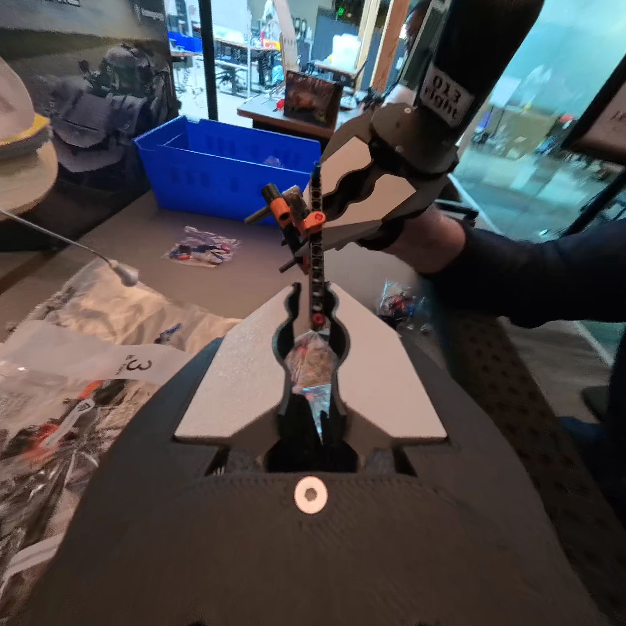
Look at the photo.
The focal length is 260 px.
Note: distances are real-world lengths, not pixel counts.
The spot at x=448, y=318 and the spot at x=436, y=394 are 31 cm apart.
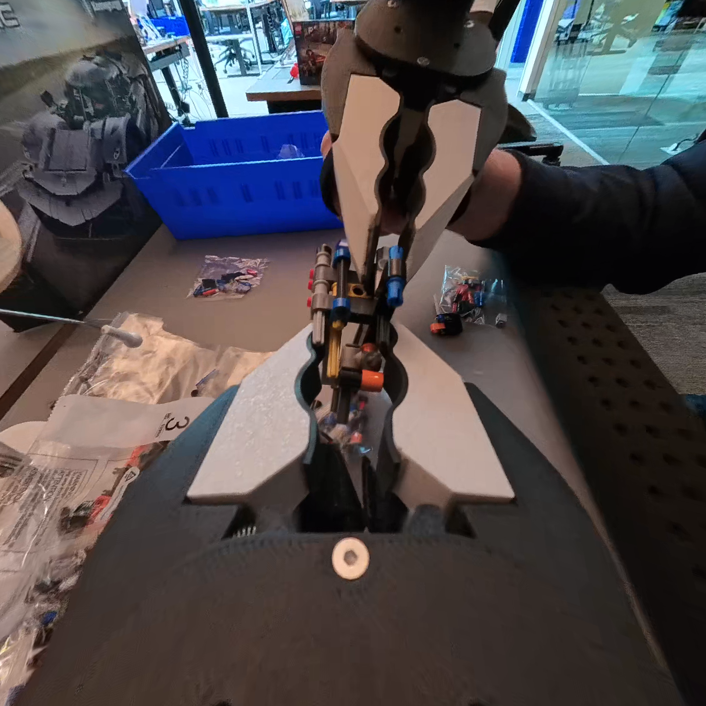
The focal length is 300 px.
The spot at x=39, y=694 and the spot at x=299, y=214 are 47 cm apart.
